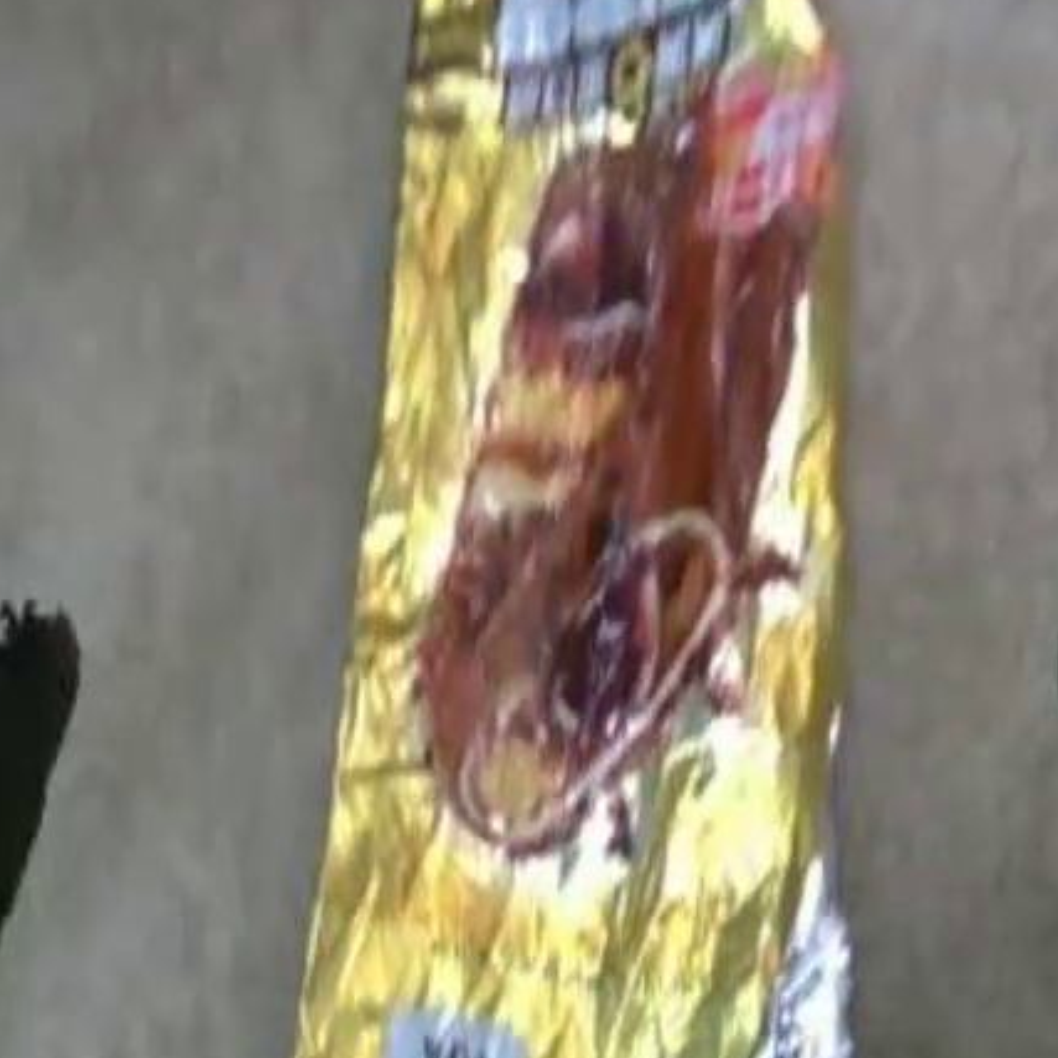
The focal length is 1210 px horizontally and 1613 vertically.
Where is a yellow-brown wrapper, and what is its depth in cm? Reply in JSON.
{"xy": [568, 878], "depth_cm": 15.3}
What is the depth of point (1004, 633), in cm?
16.1
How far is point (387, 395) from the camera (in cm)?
17.4
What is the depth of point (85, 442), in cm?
20.3
